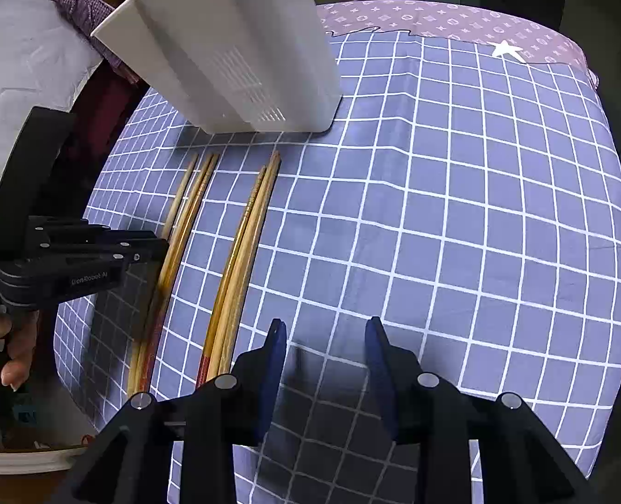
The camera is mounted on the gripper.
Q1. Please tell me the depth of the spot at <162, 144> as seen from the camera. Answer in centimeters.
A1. Close to 27.9 cm.

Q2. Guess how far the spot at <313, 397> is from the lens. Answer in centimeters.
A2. The depth is 15.4 cm.

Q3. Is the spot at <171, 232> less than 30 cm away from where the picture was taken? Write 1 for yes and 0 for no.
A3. 1

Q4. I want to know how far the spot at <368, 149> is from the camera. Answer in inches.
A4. Its depth is about 7.4 in.

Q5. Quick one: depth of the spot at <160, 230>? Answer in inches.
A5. Close to 9.3 in.

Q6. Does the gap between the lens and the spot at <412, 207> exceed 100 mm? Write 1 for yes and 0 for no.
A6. 1

